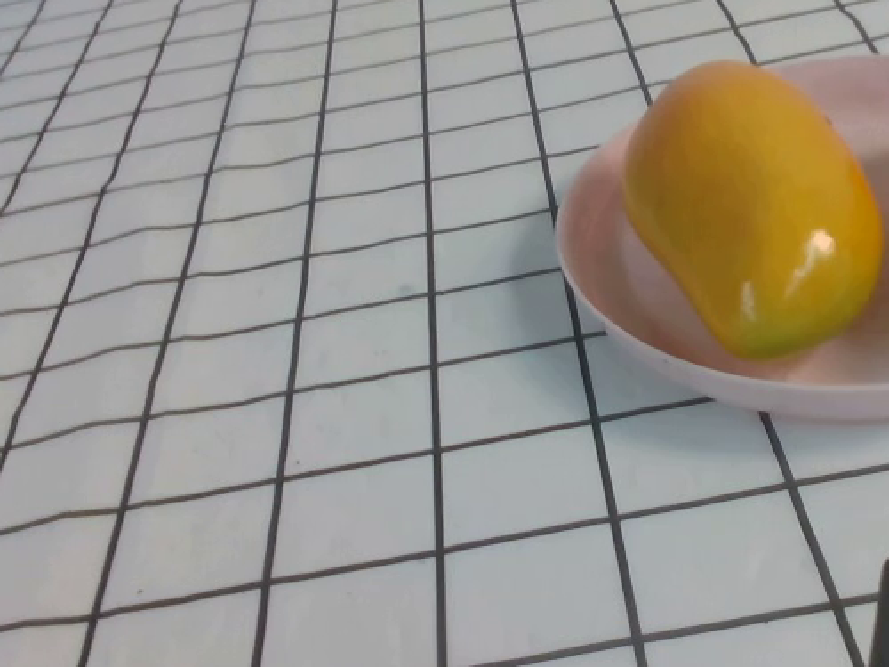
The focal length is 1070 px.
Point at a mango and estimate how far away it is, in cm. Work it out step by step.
Pixel: (751, 208)
Opposite edges: (669, 272), (843, 142)
Size in the image = √((843 - 669)² + (272 - 142)²) = 217 px
True size ≈ 6.1 cm
Distance = focal length · true size / size in the image = 1070 · 6.1 / 217 = 30.1 cm
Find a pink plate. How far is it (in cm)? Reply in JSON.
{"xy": [841, 374], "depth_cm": 30.6}
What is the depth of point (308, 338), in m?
0.372
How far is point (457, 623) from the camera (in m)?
0.271
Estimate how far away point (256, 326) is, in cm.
38.2
